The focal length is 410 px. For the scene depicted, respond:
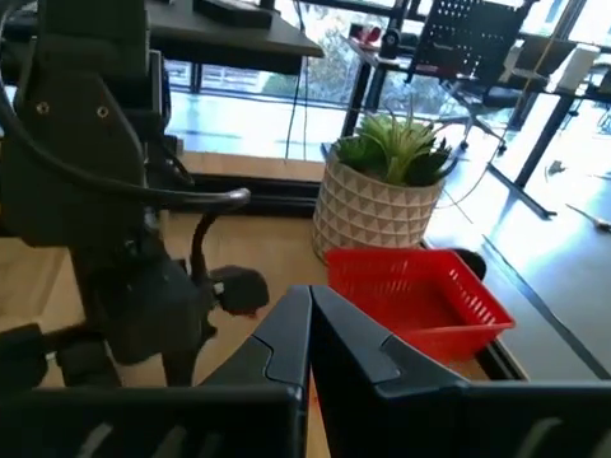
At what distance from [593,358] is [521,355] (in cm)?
33.2

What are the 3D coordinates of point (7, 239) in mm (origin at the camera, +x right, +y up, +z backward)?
(-315, -11, -410)

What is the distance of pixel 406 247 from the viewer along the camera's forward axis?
0.463 m

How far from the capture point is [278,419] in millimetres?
35

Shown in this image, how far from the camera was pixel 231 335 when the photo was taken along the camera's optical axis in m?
0.377

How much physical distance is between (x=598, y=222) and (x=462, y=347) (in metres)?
3.070

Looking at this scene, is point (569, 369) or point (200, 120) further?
point (200, 120)

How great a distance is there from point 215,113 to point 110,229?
10.528 ft

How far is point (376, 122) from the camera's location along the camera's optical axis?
0.455 meters

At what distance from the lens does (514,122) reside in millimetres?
3670

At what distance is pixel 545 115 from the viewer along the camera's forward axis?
356.4cm

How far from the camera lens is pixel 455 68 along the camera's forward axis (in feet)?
6.877

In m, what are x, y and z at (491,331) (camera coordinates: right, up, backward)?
(0.165, -0.092, -0.381)

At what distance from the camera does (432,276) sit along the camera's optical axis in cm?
47.4

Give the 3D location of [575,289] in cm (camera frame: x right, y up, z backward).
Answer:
(134.9, -30.3, -216.3)

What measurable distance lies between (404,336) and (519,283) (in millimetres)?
2016

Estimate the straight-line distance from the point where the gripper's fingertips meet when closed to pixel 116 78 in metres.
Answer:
0.144

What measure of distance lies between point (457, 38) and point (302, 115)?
5.374 ft

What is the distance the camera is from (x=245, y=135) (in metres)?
2.958

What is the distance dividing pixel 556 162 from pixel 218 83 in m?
2.868

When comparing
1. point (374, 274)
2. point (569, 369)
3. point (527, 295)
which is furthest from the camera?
point (527, 295)

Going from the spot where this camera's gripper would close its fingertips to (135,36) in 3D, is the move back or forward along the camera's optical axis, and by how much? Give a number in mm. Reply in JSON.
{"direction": "forward", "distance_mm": 76}

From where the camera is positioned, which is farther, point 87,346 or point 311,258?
point 311,258

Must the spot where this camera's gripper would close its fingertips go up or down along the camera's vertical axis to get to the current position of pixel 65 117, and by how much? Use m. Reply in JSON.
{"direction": "up", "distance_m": 0.066}

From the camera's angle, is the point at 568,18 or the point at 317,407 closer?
the point at 317,407

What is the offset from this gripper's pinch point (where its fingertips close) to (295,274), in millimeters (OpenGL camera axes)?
(-14, -32, -358)

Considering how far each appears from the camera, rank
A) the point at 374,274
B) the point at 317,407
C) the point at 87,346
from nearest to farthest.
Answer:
the point at 87,346 → the point at 317,407 → the point at 374,274
